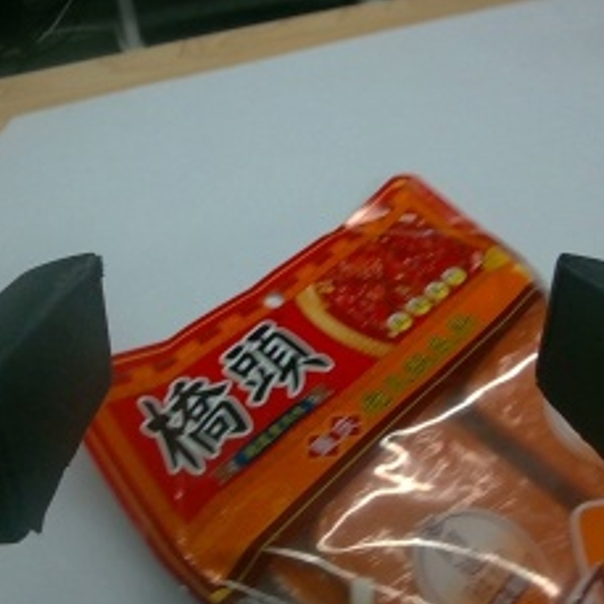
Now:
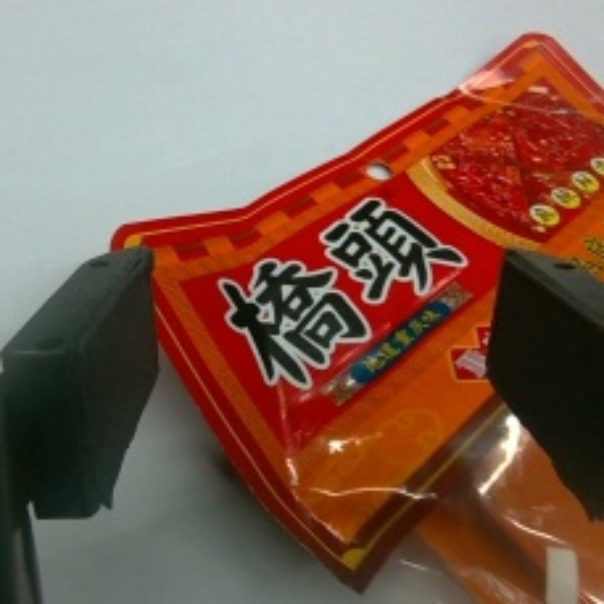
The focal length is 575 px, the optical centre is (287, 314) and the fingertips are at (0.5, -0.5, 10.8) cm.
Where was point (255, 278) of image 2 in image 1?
[170, 393]
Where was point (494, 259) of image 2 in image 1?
[353, 362]
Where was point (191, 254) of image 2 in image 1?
[119, 382]
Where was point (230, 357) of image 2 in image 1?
[142, 455]
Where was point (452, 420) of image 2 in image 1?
[298, 489]
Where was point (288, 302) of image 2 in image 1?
[193, 409]
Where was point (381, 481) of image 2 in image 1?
[241, 537]
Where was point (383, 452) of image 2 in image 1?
[246, 516]
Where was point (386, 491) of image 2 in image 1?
[244, 545]
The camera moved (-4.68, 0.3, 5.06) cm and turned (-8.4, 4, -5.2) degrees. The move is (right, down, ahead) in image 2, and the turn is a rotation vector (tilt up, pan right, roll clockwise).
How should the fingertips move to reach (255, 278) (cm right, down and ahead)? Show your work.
In image 1: (170, 393)
Lens distortion: small
With the camera's turn undone = (170, 393) rotated by (8.4, -4, 5.2) degrees = (126, 296)
Parallax in x = 126 - 255 = -129 px
Pixels from centre = 126 - 287 = -161 px
Depth = (focal length * move right - pixels from centre * move ahead) / parallax = (575 * (-4.68) - (-161) * 5.06) / (-129) = (-2691 - (-814.66)) / (-129) = -1876.34 / (-129) = 14.5 cm
Right of the camera = (x - centre x) * depth / focal length = (255 - 287) * 14.5 / 575 = -0.8 cm
Down from the camera = (y - centre y) * depth / focal length = (278 - 314) * 14.5 / 575 = -0.9 cm
Offset = (right, down, depth) - fingertips = (-0.8, -0.9, 14.5) - (0.5, -0.5, 10.8) = (-1.3, -0.4, 3.7) cm
Is that point where the fingertips would close? no
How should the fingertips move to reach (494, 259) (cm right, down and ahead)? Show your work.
In image 1: (353, 362)
Lens distortion: small
With the camera's turn undone = (353, 362) rotated by (8.4, -4, 5.2) degrees = (312, 282)
Parallax in x = 312 - 494 = -182 px
Pixels from centre = 312 - 287 = 25 px
Depth = (focal length * move right - pixels from centre * move ahead) / parallax = (575 * (-4.68) - 25 * 5.06) / (-182) = (-2691 - 126.5) / (-182) = -2817.5 / (-182) = 15.5 cm
Right of the camera = (x - centre x) * depth / focal length = (494 - 287) * 15.5 / 575 = 5.6 cm
Down from the camera = (y - centre y) * depth / focal length = (259 - 314) * 15.5 / 575 = -1.5 cm
Offset = (right, down, depth) - fingertips = (5.6, -1.5, 15.5) - (0.5, -0.5, 10.8) = (5.1, -1.0, 4.7) cm
Is that point where the fingertips would close? no
